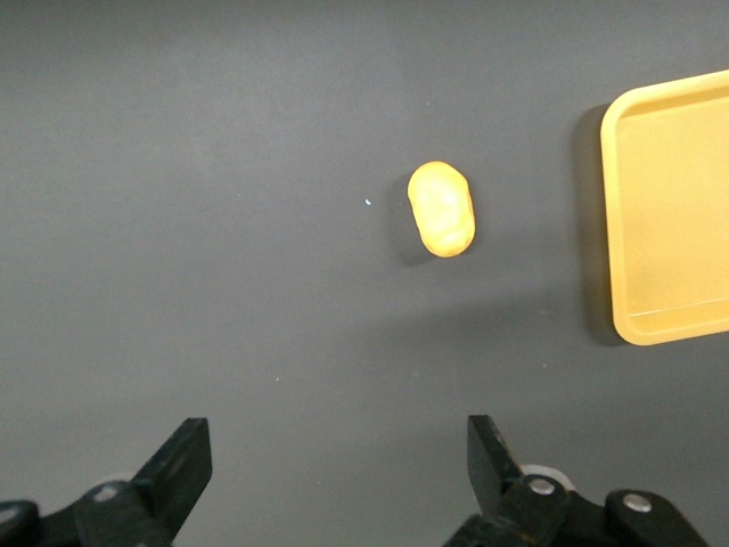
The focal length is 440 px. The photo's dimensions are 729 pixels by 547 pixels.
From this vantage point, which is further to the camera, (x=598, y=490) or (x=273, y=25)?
(x=598, y=490)

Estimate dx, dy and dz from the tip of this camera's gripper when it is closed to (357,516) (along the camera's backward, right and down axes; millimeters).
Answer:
(-383, -3, 235)

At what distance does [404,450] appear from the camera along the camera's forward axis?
0.527 meters

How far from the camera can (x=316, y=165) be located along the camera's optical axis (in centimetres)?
45.1

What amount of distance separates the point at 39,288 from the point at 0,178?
0.119 metres

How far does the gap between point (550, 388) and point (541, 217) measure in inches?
7.86

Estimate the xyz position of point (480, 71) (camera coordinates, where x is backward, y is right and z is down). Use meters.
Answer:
(-0.432, 0.110, -0.204)

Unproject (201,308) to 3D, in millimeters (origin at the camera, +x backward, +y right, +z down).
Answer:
(-484, -183, 33)

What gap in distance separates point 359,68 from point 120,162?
26.0cm

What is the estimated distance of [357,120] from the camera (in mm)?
442

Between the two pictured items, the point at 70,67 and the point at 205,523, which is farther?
the point at 205,523

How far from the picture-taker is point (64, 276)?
47.4 cm

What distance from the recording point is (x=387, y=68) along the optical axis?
43.1cm

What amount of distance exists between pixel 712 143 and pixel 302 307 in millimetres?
456

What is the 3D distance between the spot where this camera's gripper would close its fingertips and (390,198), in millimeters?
331

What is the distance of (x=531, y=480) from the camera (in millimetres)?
110

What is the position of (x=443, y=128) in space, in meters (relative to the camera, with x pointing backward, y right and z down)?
(-0.444, 0.076, -0.152)

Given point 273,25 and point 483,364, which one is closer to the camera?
point 273,25

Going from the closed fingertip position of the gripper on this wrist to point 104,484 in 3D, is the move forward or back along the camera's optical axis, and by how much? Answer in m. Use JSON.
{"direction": "back", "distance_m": 0.057}

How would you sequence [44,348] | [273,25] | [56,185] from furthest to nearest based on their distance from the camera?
[44,348], [56,185], [273,25]

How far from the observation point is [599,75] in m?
0.434

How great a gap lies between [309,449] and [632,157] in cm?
47.9

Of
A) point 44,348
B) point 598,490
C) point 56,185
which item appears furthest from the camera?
point 598,490

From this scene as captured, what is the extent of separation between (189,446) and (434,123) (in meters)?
0.391

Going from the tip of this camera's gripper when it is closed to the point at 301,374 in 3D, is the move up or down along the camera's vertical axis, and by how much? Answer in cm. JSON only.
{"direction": "down", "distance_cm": 4.7}

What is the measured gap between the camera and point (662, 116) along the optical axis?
17.28 inches

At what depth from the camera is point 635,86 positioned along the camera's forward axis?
436 millimetres
